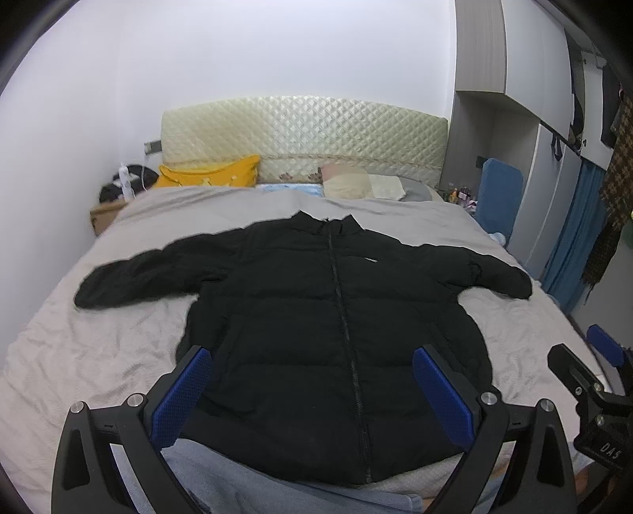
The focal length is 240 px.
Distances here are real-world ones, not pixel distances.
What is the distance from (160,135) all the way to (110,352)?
143.0 cm

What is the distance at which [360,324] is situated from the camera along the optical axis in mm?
423

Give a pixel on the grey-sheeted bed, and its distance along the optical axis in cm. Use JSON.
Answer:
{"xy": [119, 348], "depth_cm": 37.2}

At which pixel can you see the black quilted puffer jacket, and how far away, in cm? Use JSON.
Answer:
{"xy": [317, 316], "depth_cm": 43.5}

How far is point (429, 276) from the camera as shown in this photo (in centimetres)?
55.5

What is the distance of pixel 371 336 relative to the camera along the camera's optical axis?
401 millimetres

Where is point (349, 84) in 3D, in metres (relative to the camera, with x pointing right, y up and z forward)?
(0.205, 1.077, 1.053)

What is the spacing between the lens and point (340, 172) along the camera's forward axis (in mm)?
1169

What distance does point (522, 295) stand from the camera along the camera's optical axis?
0.542 meters

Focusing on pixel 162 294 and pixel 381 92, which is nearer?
pixel 162 294

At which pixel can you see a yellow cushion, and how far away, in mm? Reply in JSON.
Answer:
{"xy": [210, 178], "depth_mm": 1105}

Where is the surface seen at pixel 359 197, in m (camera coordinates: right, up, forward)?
(0.208, 0.356, 1.054)

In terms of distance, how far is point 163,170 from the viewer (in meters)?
1.110

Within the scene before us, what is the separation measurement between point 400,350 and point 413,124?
1.315 meters

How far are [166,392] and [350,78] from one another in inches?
59.94

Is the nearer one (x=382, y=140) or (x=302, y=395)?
(x=302, y=395)

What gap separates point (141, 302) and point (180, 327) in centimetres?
15.7

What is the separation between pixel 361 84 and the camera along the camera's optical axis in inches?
41.28

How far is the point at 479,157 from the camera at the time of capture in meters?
1.232

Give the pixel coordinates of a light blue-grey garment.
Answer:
(237, 479)

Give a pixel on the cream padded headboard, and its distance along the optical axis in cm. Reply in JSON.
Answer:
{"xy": [305, 135], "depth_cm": 117.3}

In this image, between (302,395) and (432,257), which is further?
(432,257)

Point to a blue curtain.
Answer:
(578, 237)
